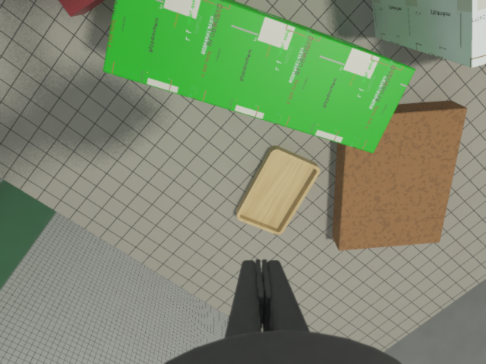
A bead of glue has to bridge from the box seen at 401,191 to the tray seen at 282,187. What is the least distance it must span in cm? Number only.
2
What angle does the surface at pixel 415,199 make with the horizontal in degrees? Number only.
0
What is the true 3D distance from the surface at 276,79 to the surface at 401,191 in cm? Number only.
22
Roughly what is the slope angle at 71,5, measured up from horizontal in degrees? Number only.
0
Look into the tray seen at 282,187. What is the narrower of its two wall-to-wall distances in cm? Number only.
5
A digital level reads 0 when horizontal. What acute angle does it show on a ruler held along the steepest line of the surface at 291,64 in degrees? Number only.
0
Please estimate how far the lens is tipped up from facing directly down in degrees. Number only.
27
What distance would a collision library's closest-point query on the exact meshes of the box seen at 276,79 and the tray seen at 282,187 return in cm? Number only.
5
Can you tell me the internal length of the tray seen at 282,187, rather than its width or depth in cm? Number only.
8
